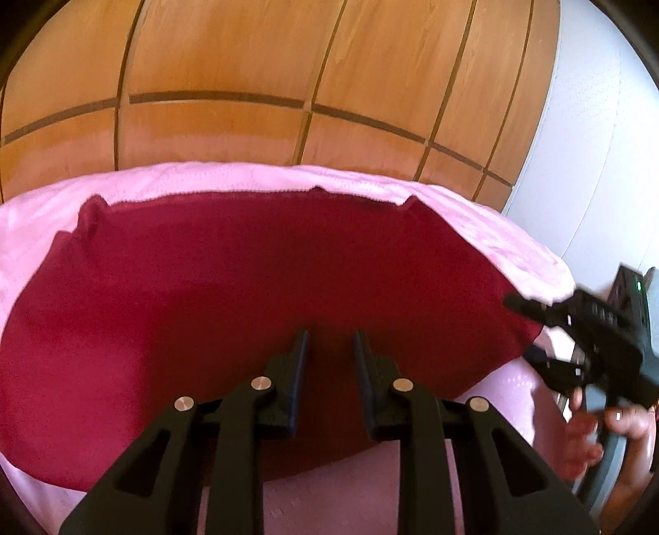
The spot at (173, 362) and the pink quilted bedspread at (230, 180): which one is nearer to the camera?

the spot at (173, 362)

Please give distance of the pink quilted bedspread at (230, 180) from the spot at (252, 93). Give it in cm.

22.7 cm

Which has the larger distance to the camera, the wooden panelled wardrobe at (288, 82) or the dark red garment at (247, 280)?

the wooden panelled wardrobe

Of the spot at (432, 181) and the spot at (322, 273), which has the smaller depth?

the spot at (322, 273)

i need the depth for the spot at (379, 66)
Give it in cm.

43.4 cm

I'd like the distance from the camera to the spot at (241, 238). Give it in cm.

17.9 cm

